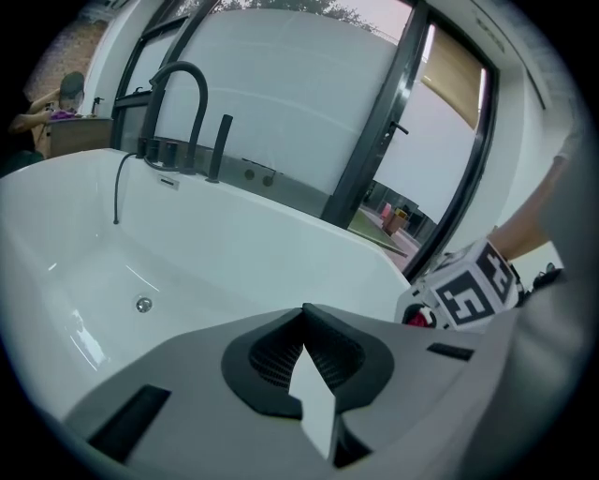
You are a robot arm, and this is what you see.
the surface at (178, 248) camera range ... 365 mm.
the surface at (293, 303) camera range ... 419 mm.
depth at the surface at (356, 337) ... 61 mm.
nearer to lens (the surface at (206, 162) / the surface at (420, 308)) ... The surface at (420, 308).
the surface at (352, 285) range from camera ... 400 mm.
